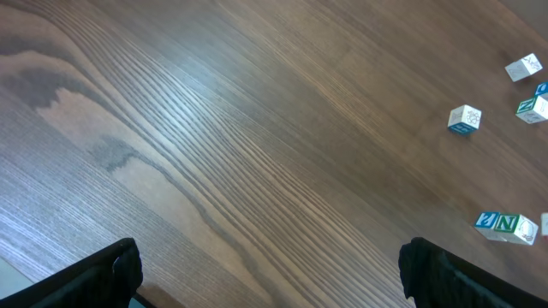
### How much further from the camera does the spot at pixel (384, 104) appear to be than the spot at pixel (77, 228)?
Seen from the camera, the spot at pixel (384, 104) lies further off than the spot at pixel (77, 228) by about 10 cm.

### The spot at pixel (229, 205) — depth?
The range from the camera to the spot at pixel (229, 205) is 37 cm.

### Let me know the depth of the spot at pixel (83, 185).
Measured from the camera, the spot at pixel (83, 185) is 34 cm away.

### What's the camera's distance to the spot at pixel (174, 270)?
From the viewpoint of this photo, the spot at pixel (174, 270) is 34 cm away.

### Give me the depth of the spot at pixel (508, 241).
The spot at pixel (508, 241) is at a depth of 39 cm.

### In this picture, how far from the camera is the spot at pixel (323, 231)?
Relative to the camera, the spot at pixel (323, 231) sits at a depth of 38 cm.

